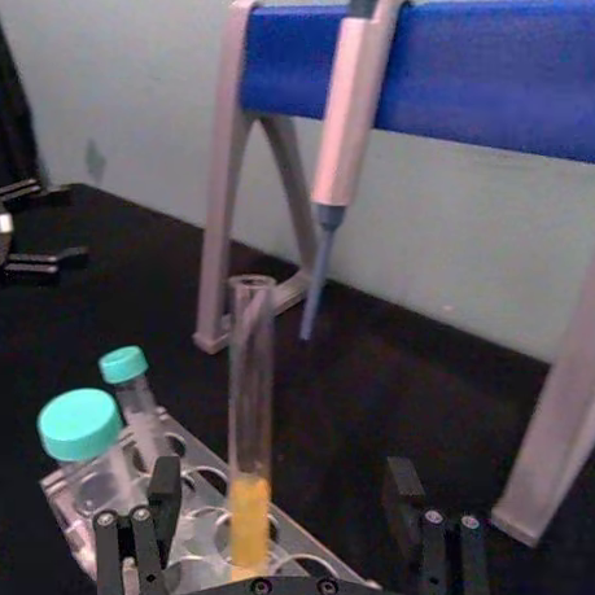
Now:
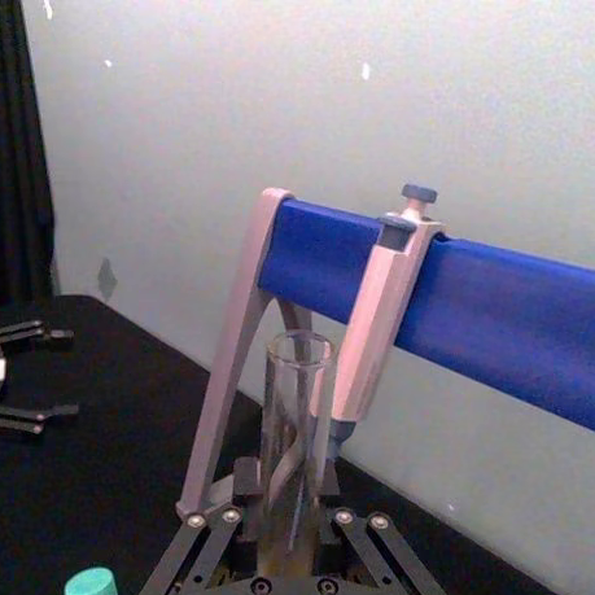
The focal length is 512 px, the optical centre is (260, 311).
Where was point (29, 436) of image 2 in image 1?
[45, 277]
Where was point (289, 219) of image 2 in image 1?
[261, 28]
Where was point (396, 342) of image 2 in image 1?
[376, 123]
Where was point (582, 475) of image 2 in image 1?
[566, 248]
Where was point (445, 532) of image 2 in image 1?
[443, 330]
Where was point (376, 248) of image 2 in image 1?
[346, 21]
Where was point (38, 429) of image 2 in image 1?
[53, 269]
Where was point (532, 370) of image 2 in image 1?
[505, 115]
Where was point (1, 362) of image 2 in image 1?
[6, 216]
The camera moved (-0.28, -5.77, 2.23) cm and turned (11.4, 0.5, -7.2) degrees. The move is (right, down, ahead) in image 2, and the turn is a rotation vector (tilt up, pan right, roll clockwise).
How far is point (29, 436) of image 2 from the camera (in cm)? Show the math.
In image 1: (45, 277)
Lens distortion: small
Corrected for the turn = (45, 277) rotated by (-11.4, -0.5, 7.2) degrees = (39, 352)
Parallax in y = 352 − 436 = -84 px
Pixels from centre = 352 − 311 = 41 px
Depth = (focal length × move down − pixels from centre × move ahead) ÷ parallax = (512 × (-5.77) − 41 × 2.23) ÷ (-84) = (-2954.24 − 91.43) ÷ (-84) = -3045.67 ÷ (-84) = 36.3 cm
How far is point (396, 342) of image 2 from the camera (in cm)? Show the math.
In image 1: (376, 123)
Lens distortion: small
Corrected for the turn = (376, 123) rotated by (-11.4, -0.5, 7.2) degrees = (381, 247)
Parallax in y = 247 − 342 = -95 px
Pixels from centre = 247 − 311 = -64 px
Depth = (focal length × move down − pixels from centre × move ahead) ÷ parallax = (512 × (-5.77) − (-64) × 2.23) ÷ (-95) = (-2954.24 − (-142.72)) ÷ (-95) = -2811.52 ÷ (-95) = 29.6 cm
